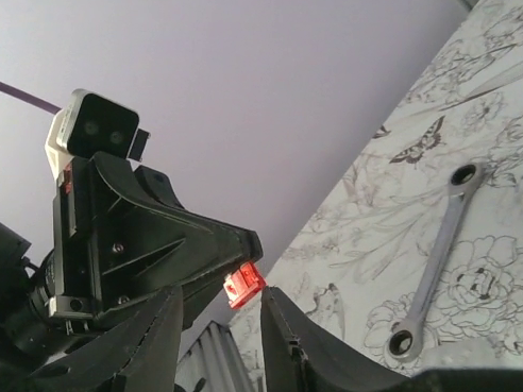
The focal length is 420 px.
The horizontal offset in the image from the tool tip to the small red fuse is 14 mm right.
The horizontal offset in the image from the tool tip to the metal ratchet wrench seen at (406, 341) is 180 mm right.
Along where the gripper points, the separation between its tips and the small red fuse is 16 mm.
